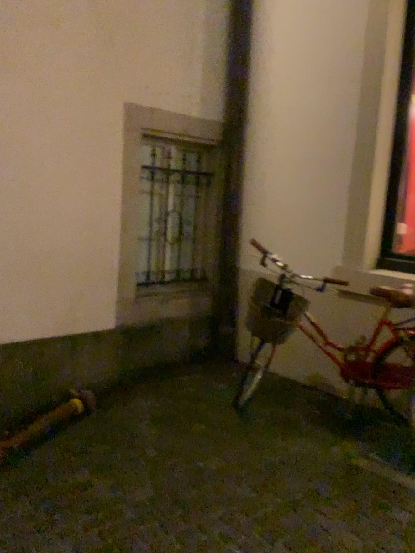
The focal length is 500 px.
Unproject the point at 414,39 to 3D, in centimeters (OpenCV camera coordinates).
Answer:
(135, -154, 323)

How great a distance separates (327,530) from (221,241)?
2.51 m

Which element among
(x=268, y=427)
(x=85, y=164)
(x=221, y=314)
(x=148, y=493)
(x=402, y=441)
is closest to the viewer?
(x=148, y=493)

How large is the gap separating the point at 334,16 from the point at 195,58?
3.39 feet

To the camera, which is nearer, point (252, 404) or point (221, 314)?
point (252, 404)

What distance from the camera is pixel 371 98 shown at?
123 inches

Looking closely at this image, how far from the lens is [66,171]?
3.21 meters

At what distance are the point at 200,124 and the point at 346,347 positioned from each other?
199cm

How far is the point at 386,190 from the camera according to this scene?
3255 millimetres

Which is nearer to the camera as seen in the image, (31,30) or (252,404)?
(31,30)

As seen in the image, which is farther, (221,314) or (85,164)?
(221,314)

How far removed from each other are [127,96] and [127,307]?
1.49 meters

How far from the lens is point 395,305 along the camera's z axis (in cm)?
305

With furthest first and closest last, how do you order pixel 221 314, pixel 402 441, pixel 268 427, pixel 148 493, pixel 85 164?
1. pixel 221 314
2. pixel 85 164
3. pixel 268 427
4. pixel 402 441
5. pixel 148 493

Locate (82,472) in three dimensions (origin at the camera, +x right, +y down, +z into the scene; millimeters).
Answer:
(-635, 997, 2607)

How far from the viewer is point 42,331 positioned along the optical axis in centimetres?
330

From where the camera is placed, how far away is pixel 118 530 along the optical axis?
2138mm

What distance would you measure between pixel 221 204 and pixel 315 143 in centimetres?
99

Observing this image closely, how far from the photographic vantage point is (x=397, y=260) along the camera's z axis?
329 cm

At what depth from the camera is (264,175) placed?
3.88 metres

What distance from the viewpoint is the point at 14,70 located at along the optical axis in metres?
2.89

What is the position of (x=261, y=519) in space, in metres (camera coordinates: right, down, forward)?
(0.23, 1.04, 2.18)

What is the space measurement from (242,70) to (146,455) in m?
2.92
